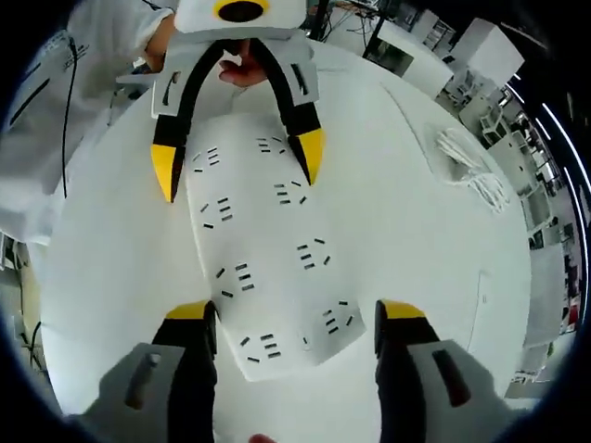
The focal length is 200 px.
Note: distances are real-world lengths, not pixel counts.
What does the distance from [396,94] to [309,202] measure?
1.145 ft

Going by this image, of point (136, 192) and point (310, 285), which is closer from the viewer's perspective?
point (310, 285)

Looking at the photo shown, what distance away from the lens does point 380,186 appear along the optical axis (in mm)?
193

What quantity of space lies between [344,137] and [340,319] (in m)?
0.188

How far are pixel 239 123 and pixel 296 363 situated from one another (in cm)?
18.3

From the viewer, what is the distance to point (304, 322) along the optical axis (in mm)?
105

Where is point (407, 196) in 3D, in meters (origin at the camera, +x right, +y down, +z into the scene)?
(0.129, -0.028, 0.198)

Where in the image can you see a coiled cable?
(472,170)

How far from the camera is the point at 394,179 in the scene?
0.665ft

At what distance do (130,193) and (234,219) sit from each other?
12.2 centimetres

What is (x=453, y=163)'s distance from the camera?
0.841 feet

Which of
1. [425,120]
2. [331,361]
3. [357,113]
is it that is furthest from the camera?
[425,120]

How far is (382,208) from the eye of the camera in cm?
18.4

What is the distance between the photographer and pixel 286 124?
0.141 metres

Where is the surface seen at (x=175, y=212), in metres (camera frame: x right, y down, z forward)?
(-0.100, -0.007, 0.142)

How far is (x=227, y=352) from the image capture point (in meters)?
0.116

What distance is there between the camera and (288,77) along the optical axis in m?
0.114

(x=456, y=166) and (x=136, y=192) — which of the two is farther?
(x=456, y=166)
